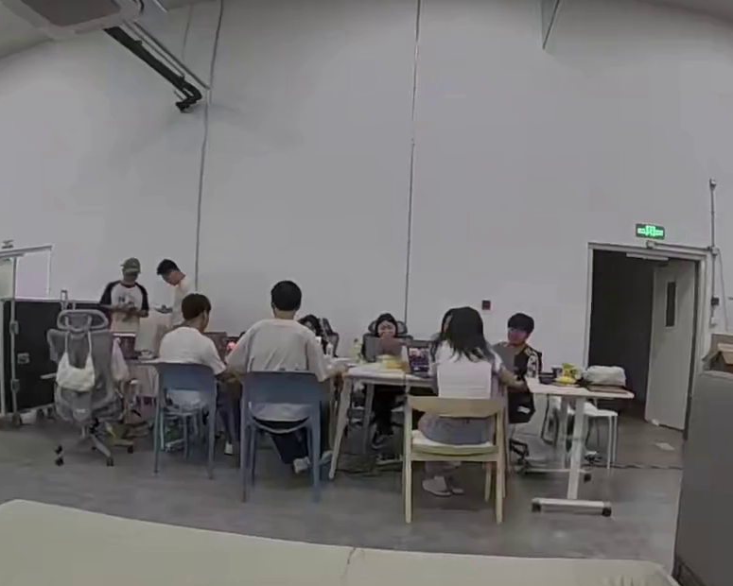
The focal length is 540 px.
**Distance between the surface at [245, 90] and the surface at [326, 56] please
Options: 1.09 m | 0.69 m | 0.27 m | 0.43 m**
1.09 m

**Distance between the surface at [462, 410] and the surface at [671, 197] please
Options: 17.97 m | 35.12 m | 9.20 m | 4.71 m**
4.71 m

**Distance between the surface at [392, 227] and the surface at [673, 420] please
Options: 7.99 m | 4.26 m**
4.26 m

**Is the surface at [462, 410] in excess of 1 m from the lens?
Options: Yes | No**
Yes

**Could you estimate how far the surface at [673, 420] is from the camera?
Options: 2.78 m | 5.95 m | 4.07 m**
5.95 m

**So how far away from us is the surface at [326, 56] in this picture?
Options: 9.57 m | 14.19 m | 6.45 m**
6.45 m

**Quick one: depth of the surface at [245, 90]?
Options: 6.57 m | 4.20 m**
6.57 m

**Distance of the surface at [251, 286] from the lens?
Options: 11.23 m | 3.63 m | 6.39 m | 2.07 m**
6.39 m

